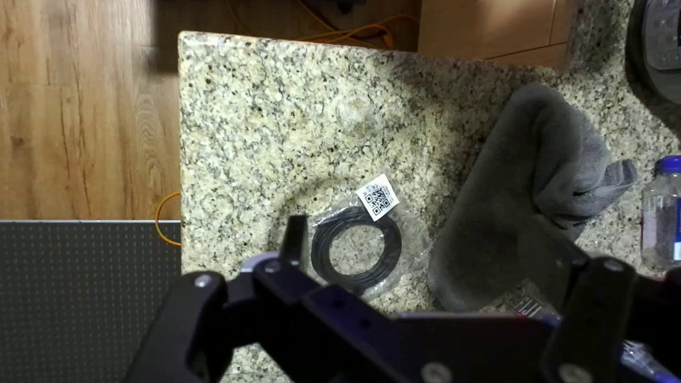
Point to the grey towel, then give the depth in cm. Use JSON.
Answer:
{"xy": [484, 213], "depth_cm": 56.9}

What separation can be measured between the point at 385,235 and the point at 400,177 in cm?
8.9

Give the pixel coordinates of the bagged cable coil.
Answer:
(391, 245)

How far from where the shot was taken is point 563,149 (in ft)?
1.817

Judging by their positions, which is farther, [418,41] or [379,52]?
[418,41]

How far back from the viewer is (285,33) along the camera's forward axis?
127.9 centimetres

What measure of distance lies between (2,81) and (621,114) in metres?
1.575

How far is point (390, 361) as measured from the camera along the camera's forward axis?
0.071 metres

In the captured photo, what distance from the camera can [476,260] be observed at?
0.603 meters

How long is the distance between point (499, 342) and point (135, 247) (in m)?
1.436

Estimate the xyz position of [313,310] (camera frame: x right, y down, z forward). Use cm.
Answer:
(-0.7, 2.7, 8.9)

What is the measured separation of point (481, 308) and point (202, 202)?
46.8 cm

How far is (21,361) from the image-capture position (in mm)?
1311

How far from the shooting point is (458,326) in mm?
93

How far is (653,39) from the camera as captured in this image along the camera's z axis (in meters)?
0.531

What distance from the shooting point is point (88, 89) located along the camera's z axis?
1.215 m

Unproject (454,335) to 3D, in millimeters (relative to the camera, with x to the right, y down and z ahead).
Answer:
(26, 33, 90)

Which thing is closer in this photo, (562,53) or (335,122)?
(335,122)

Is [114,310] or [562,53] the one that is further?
[114,310]
